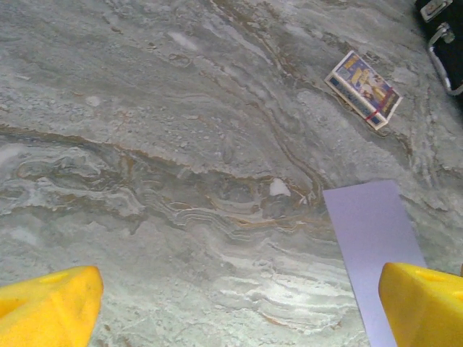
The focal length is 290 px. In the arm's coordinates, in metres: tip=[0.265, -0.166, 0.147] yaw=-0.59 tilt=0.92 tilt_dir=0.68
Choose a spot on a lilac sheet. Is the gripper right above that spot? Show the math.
Lilac sheet: pixel (375, 234)
Spot straight below the gripper: (173, 290)
Gap right in the picture ≈ 0.198 m
Gap up in the picture ≈ 0.054 m
Picture right, in the arm's axes = (cos(yaw), sin(yaw)) = (cos(-0.59), sin(-0.59)) = (0.831, -0.556)
Picture up, in the arm's axes = (-sin(yaw), cos(yaw)) = (0.556, 0.831)
Move = gap right × picture right + gap up × picture up = 0.198 × (0.831, -0.556) + 0.054 × (0.556, 0.831) = (0.195, -0.065) m
Goal = tip + move = (0.265, -0.166) + (0.195, -0.065) = (0.460, -0.231) m
Length of the move = √(0.195² + (-0.065)²) = 0.206 m
Lined up (within 0.02 m)? 0.206 ≥ 0.02, so no
